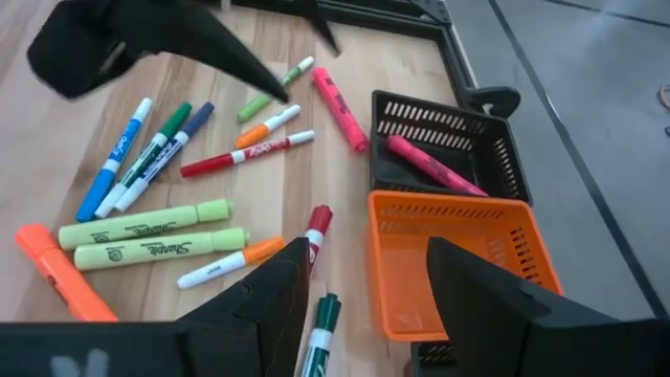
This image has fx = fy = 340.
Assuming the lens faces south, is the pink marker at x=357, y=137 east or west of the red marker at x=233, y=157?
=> west
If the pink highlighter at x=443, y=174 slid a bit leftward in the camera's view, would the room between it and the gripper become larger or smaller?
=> smaller
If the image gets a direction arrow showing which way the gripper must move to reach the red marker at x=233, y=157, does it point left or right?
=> left
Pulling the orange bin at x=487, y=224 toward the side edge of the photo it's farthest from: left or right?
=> left
